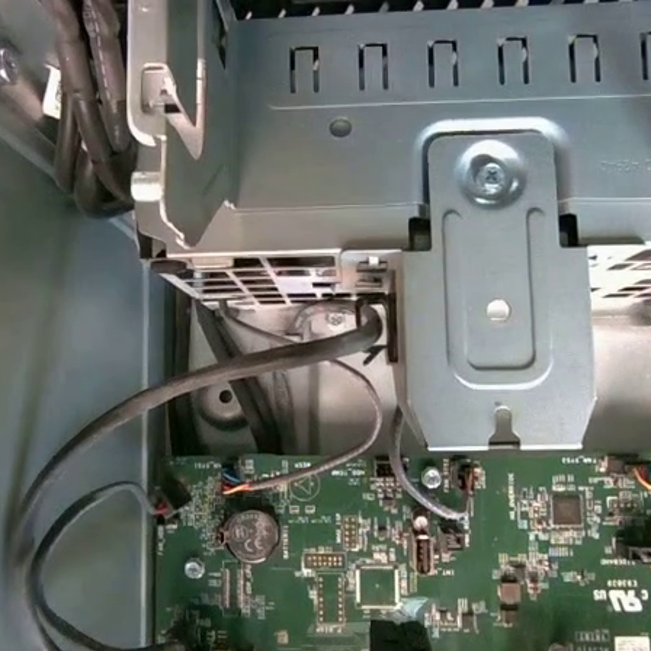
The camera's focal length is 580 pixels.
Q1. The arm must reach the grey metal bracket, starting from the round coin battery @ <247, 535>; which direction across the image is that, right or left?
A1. right

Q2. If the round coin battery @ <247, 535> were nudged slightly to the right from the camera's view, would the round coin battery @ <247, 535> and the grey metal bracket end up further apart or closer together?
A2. closer together

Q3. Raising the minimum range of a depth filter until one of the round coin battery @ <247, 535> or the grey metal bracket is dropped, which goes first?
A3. the grey metal bracket

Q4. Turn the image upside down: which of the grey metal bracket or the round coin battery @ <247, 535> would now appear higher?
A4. the round coin battery

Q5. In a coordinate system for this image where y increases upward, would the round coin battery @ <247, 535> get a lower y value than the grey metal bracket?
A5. yes

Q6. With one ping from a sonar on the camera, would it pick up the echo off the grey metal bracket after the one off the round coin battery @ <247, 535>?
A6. no

